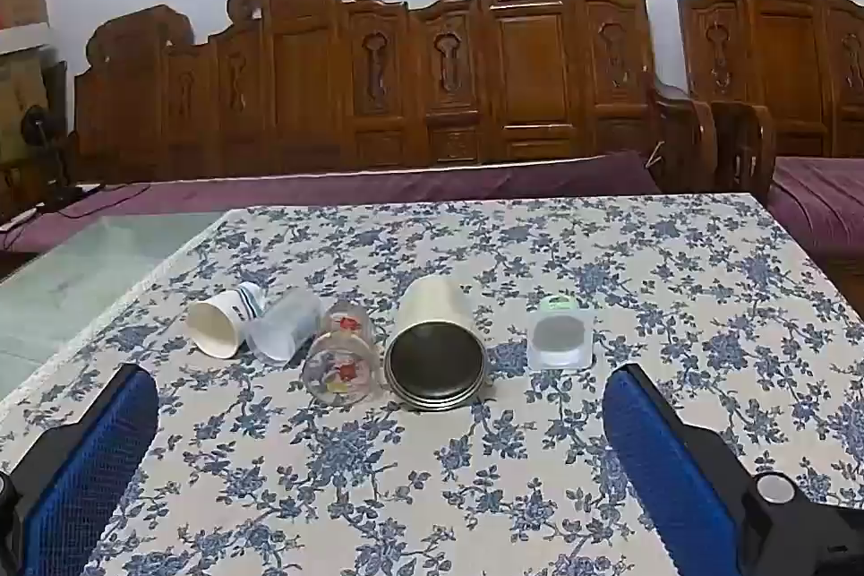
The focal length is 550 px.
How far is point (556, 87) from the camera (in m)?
1.470
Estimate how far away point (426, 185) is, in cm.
142.0
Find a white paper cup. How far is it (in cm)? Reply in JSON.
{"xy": [216, 323], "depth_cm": 58.4}
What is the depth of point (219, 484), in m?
0.407
